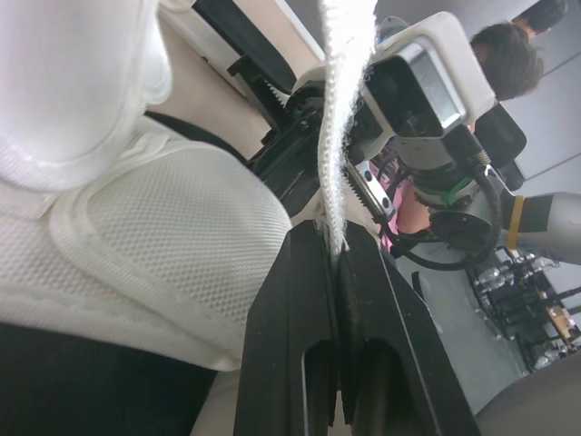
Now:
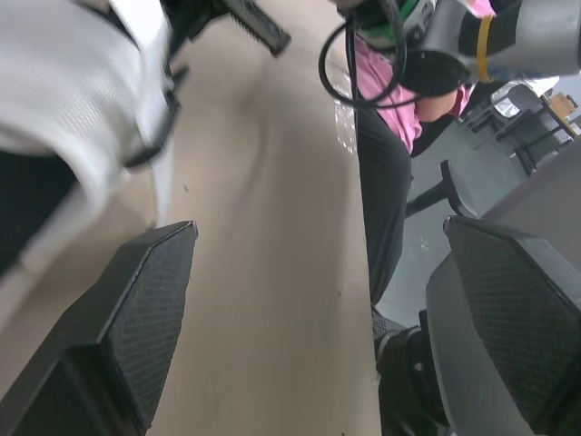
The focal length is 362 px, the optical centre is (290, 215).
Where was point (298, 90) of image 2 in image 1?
hidden
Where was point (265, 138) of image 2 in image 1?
hidden
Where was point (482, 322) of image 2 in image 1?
on the gripper
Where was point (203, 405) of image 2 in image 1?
out of view
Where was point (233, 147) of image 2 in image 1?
hidden
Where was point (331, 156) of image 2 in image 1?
hidden
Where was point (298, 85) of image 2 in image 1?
hidden
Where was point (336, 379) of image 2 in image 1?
out of view
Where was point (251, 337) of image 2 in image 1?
out of view
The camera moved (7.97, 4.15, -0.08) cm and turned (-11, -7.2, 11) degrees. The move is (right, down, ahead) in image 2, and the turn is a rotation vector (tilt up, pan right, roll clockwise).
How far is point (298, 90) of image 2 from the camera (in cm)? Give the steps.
Same point in image 1: hidden, so can't triangulate
Depth by eye ≈ 33.7 cm
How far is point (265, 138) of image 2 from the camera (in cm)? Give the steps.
Same point in image 1: hidden, so can't triangulate
Depth by eye ≈ 26.8 cm
